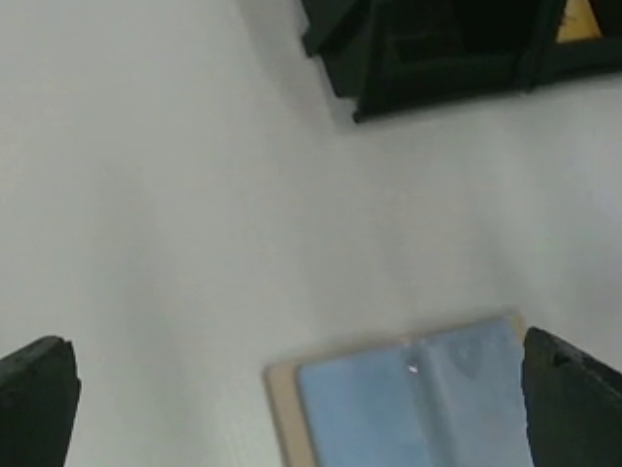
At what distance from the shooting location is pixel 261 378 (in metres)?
0.367

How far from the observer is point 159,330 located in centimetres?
35.4

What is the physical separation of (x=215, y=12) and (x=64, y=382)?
0.317 metres

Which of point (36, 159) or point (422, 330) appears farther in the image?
point (422, 330)

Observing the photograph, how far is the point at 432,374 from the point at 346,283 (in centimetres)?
6.4

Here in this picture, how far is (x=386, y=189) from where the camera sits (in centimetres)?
43.0

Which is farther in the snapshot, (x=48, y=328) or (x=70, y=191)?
(x=70, y=191)

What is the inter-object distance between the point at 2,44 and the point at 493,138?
28.0 cm

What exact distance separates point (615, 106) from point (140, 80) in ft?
1.048

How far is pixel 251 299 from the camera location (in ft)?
1.238

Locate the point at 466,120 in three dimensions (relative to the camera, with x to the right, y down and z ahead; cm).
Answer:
(9.3, -6.7, 46.9)

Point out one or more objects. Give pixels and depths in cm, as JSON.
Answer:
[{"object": "card holder", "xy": [420, 442], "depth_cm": 38.5}]

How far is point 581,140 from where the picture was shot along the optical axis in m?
0.503

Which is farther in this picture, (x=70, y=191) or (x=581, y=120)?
(x=581, y=120)

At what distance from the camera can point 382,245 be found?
41.7cm

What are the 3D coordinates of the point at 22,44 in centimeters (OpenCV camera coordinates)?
(-13.9, -9.1, 37.1)

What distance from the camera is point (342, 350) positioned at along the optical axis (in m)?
0.389

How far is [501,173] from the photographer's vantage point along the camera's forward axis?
467 mm
